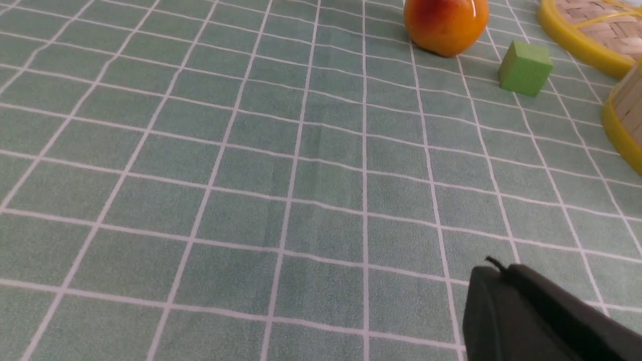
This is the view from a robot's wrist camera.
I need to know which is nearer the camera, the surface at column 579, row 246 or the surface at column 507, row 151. It's the surface at column 579, row 246.
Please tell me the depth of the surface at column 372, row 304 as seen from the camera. I'd say 0.236 m.
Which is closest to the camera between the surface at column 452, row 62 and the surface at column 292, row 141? The surface at column 292, row 141 is closer to the camera.
